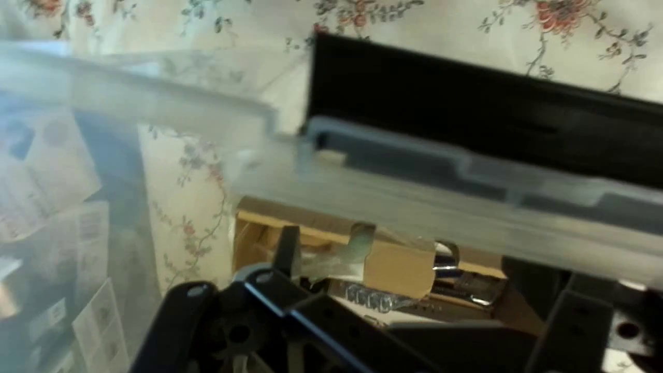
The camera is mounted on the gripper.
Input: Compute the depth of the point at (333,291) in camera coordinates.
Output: 0.423 m.
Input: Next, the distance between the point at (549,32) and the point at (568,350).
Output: 0.279 m.
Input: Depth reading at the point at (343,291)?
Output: 0.419 m.
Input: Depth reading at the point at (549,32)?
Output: 0.283 m.
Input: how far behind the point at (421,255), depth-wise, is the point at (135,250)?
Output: 0.135 m.
